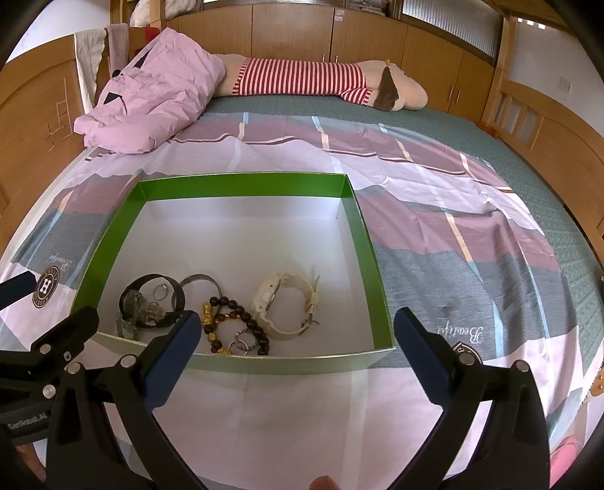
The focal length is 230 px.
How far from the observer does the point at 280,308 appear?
22.4 cm

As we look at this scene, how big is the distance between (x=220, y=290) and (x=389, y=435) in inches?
8.69

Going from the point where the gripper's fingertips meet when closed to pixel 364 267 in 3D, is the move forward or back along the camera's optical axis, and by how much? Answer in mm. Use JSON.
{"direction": "forward", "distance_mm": 72}

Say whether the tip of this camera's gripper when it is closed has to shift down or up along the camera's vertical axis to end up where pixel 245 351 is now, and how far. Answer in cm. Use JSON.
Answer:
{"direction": "down", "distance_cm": 6.0}

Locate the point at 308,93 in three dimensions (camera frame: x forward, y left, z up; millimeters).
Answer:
(776, -38, 599)

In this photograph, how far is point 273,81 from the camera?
0.732 metres

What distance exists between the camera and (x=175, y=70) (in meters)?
0.479

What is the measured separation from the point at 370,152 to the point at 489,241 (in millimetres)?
302

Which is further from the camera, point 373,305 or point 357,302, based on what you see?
point 357,302

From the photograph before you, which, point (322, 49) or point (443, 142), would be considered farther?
point (322, 49)

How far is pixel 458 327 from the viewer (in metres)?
0.205

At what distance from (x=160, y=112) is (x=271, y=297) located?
1.898ft

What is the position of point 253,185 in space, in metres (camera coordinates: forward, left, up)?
(0.263, 0.053, 0.071)

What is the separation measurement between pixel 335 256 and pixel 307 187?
88 millimetres

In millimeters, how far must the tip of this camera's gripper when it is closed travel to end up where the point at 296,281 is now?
95

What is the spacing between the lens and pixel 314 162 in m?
0.399

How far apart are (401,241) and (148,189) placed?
340 mm

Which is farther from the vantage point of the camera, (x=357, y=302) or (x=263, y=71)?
(x=263, y=71)

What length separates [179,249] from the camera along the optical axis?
263 millimetres

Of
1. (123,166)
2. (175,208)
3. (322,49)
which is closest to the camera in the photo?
(175,208)

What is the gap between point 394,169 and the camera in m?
0.417

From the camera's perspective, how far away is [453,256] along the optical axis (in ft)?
0.850

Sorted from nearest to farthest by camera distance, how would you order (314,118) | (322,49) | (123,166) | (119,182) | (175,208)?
(175,208) → (119,182) → (123,166) → (314,118) → (322,49)

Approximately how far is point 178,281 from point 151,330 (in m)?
0.065

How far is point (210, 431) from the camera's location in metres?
0.139

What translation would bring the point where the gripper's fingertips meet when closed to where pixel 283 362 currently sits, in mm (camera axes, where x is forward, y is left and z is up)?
(8, 11, -40)

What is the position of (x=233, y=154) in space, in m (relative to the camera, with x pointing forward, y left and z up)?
(0.419, 0.127, 0.179)
